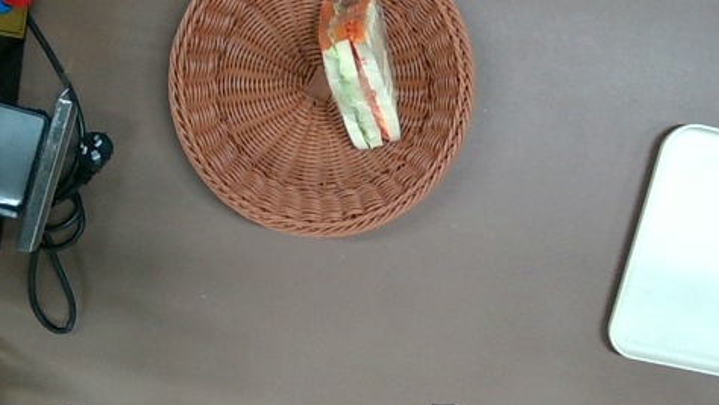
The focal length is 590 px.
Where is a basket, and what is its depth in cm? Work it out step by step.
Pixel: (234, 109)
Endpoints: (167, 82), (472, 82)
Size in pixels = 472 − 167 = 305 px
Physical size ≈ 29.1 cm
Distance = focal length × physical size / size in pixels = 590 × 29.1 / 305 = 56.3 cm
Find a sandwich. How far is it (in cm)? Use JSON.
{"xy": [357, 72], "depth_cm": 50.1}
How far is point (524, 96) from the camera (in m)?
0.614
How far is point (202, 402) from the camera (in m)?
0.661
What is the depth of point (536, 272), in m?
0.640
